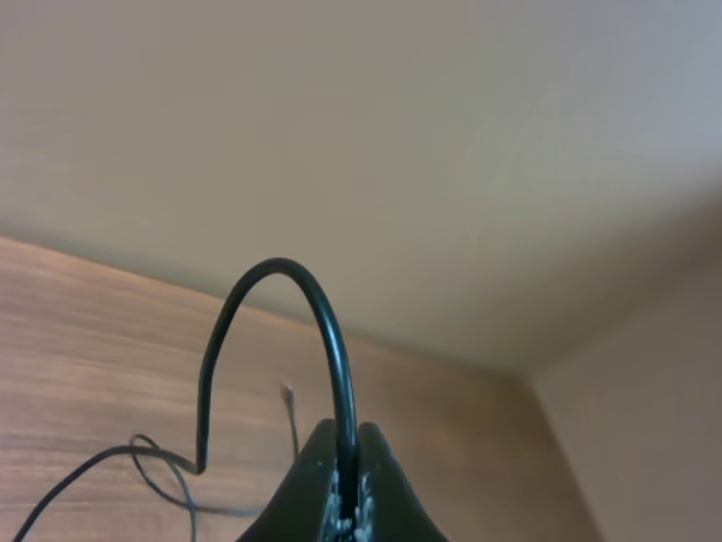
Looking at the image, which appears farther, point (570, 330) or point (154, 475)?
point (570, 330)

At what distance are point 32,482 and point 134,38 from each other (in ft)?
1.269

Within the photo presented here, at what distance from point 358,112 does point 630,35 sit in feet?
0.931

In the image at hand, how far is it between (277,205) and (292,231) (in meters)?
0.046

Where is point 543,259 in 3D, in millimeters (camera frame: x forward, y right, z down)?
(746, 278, -17)

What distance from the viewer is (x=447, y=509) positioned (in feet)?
2.214

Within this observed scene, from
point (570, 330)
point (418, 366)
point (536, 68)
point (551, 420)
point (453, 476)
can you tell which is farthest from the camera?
point (551, 420)

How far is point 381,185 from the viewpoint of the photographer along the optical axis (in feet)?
1.916

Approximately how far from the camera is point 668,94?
0.556 m

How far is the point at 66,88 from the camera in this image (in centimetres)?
43.3

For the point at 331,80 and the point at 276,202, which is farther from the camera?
the point at 276,202

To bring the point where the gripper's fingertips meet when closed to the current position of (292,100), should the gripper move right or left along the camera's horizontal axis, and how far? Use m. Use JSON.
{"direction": "left", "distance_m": 0.065}

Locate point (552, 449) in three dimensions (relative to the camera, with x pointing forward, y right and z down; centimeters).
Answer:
(94.0, 36.9, 34.3)

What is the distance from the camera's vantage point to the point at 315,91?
1.571 feet

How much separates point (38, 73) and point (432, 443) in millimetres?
668

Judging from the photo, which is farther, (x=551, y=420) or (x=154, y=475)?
(x=551, y=420)

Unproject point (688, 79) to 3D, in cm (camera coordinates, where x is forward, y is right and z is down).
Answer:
(54.4, 36.5, -21.4)

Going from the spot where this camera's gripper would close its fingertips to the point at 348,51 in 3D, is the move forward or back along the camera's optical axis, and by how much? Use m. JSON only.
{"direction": "forward", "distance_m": 0.361}

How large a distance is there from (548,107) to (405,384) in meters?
0.464

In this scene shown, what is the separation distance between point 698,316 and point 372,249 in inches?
23.50

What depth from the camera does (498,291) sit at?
788mm

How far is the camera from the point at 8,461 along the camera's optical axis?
1.317ft

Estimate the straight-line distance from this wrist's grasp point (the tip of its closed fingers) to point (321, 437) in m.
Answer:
0.014

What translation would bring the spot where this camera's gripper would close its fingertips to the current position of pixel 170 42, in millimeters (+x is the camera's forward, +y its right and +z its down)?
(326, -164, -233)

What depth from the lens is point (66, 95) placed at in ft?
1.435

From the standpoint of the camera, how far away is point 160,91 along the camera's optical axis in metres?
0.451

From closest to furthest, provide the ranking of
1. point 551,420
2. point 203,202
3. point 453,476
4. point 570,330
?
point 203,202 → point 453,476 → point 570,330 → point 551,420
